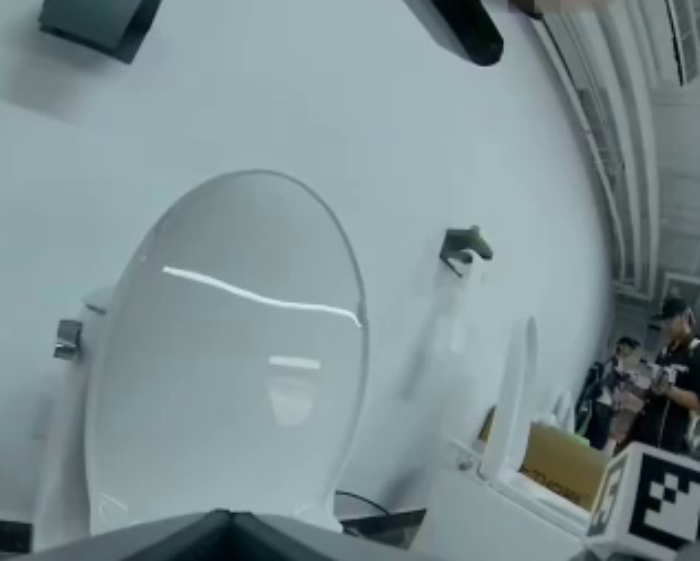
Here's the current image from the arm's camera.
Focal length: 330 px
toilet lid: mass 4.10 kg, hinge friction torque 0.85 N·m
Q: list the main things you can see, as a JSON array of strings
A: ["toilet with raised lid", "flush lever", "dark wall-mounted holder", "white wall", "cardboard", "cube with black and white marker", "people in background"]
Q: Quick one: depth of the point at (93, 140) in mm? No need to be exact.
A: 432 mm.
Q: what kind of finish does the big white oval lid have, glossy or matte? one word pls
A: Glossy
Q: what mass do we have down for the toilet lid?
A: 4.10 kg
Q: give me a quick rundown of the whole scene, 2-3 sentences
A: A white toilet with its lid up stands against a plain pale wall, with dark fittings mounted on the wall around it. To the right there's another white fixture with an upright panel, some brown cardboard and a cube printed with a black and white marker. A couple of people are standing in the background, and dark gripper parts show at the bottom edge.
